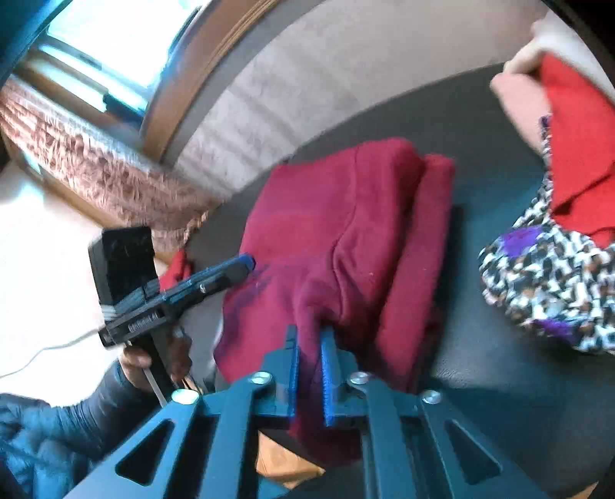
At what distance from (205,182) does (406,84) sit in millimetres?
736

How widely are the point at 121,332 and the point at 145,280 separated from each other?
0.275 feet

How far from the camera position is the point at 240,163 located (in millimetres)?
676

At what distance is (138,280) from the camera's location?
234 mm

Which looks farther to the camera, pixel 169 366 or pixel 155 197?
pixel 155 197

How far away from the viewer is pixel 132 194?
0.699m

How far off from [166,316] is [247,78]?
1.788 ft

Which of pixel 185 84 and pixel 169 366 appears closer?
pixel 169 366

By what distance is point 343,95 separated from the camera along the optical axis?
0.423m

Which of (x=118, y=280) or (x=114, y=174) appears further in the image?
(x=114, y=174)

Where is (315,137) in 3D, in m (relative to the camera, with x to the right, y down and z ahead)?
(0.021, -0.346, 0.552)

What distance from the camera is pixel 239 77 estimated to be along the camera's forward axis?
0.407m

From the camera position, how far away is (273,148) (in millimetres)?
605

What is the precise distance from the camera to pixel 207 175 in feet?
2.455

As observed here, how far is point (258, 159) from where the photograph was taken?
2.142ft

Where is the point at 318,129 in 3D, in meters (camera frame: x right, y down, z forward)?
(0.028, -0.357, 0.523)

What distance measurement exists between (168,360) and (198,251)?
2.164 feet
